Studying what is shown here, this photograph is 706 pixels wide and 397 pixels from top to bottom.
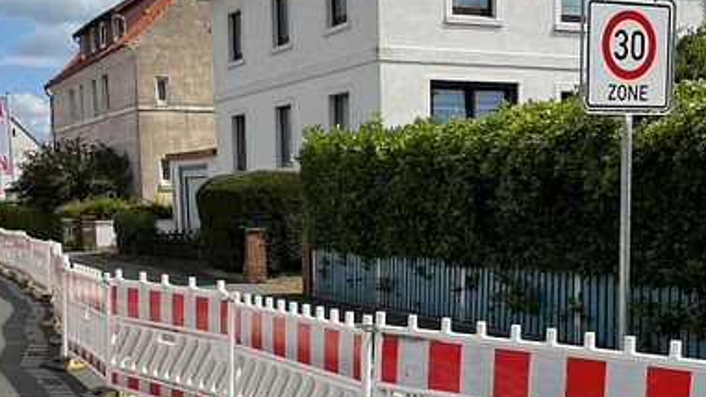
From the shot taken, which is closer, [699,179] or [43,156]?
[699,179]

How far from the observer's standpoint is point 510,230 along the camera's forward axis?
10.9 meters

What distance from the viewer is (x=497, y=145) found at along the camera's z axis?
10.6 meters

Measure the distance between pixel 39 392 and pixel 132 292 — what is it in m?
1.55

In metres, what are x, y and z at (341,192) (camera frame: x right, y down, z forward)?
(-0.17, -0.10, 14.64)

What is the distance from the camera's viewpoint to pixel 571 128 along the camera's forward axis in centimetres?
948

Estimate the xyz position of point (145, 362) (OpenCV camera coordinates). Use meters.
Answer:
(-1.89, 1.50, 8.24)

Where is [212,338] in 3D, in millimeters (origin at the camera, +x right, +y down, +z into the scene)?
(-1127, 1126, 7229)

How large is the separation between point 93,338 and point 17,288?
38.1 feet

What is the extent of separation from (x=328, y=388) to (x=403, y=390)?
683 mm

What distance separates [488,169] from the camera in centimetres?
1080

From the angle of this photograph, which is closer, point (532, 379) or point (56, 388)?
point (532, 379)

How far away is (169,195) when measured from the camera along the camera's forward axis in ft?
129

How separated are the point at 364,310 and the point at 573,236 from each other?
4.89 meters

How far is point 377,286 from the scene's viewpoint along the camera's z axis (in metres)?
14.0

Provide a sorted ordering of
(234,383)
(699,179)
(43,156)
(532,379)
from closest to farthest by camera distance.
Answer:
(532,379) < (234,383) < (699,179) < (43,156)

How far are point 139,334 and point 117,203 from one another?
2715 centimetres

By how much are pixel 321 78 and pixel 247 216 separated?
4460mm

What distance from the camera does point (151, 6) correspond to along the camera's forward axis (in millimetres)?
41735

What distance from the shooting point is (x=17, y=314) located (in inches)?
602

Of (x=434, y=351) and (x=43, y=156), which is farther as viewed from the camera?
(x=43, y=156)

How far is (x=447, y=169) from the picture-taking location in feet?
38.8

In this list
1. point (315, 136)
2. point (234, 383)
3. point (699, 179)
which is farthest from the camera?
point (315, 136)
